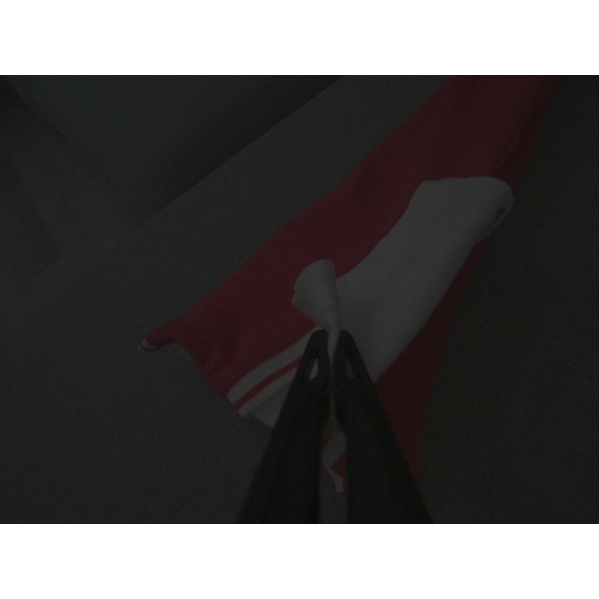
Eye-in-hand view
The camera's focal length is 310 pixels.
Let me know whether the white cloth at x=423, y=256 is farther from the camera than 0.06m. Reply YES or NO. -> YES
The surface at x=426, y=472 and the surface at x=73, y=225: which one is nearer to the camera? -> The surface at x=426, y=472
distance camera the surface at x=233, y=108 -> ~0.502m
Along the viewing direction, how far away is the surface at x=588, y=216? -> ~0.177m
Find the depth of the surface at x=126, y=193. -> ~0.628m
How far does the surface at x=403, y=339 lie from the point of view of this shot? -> ~0.108m
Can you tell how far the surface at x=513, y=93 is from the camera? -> ~0.202m
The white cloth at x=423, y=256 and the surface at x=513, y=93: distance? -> ~0.182m
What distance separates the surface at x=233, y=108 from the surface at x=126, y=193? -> ~0.280m
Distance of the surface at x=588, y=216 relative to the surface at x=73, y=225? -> ~1.337m
